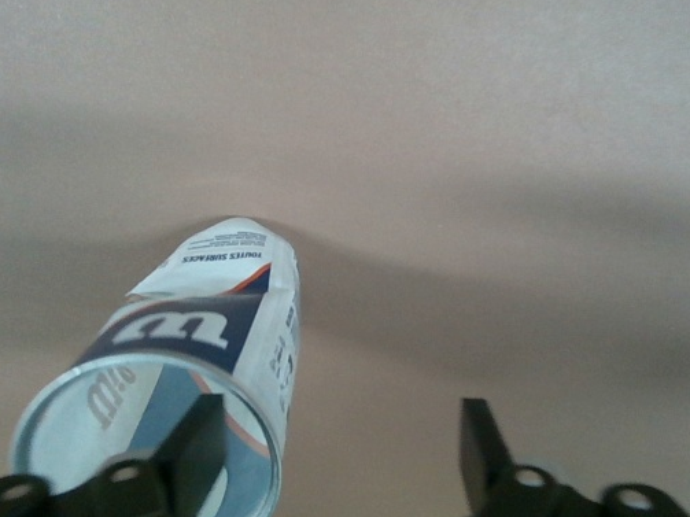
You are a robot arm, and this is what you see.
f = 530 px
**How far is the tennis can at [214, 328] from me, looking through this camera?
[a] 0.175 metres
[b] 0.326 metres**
[a]

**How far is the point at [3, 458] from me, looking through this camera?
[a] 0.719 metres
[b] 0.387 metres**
[b]

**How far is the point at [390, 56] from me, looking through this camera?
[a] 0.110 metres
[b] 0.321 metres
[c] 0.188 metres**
[b]

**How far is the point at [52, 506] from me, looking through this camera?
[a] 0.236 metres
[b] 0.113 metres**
[b]

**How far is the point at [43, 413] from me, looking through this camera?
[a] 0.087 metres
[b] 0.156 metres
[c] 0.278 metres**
[b]

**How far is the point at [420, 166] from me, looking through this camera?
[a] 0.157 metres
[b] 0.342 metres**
[b]

